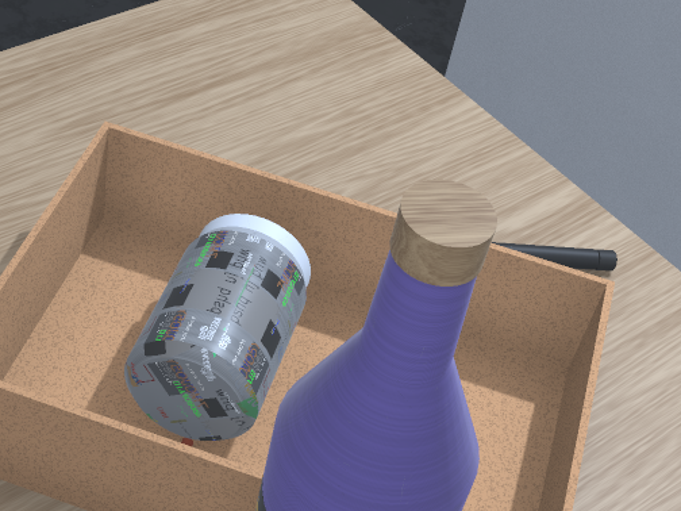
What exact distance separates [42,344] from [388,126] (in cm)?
30.7

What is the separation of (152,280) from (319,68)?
249 millimetres

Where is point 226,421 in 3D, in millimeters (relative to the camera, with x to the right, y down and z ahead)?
(-58, 84, 667)

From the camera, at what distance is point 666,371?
2.605 feet

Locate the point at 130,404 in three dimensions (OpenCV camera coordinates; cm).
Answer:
(-11.3, 8.0, 70.4)

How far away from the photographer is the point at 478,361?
2.524ft

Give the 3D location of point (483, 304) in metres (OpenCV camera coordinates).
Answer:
(0.081, 0.028, 0.762)

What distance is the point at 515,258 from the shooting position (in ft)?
2.403

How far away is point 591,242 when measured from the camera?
2.831 ft

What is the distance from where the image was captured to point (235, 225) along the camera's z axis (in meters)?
0.715

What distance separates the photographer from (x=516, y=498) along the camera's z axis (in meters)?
0.705

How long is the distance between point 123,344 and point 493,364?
0.214 m

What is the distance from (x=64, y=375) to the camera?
0.710 metres

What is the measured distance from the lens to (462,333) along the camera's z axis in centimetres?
78.1

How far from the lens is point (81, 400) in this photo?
2.296ft

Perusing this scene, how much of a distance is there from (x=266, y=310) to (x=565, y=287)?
17.2 centimetres
